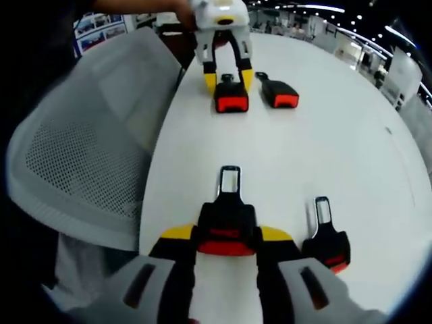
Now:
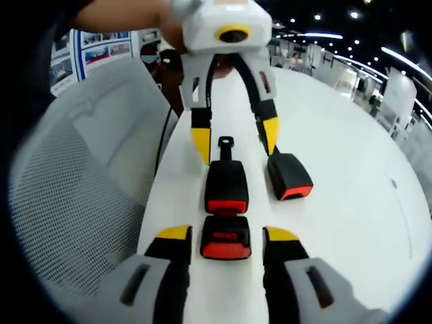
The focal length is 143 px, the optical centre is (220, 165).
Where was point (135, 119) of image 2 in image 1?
[154, 66]
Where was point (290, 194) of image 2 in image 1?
[281, 102]
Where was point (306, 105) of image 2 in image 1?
[299, 61]
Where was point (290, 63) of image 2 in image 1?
[291, 33]
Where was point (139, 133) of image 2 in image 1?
[158, 75]
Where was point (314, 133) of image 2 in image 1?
[305, 77]
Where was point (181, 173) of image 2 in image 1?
[194, 96]
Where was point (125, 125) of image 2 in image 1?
[147, 68]
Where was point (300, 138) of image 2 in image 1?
[291, 78]
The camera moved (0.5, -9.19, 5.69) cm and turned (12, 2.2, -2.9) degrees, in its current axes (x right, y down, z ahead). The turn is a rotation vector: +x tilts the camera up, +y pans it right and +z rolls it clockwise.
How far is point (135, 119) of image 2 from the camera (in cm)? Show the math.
Match in image 1: (154, 66)
Lens distortion: too large to triangulate
Depth by eye ≈ 20.8 cm
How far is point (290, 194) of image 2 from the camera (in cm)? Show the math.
Match in image 1: (281, 102)
Lens distortion: too large to triangulate
Depth by eye ≈ 16.6 cm
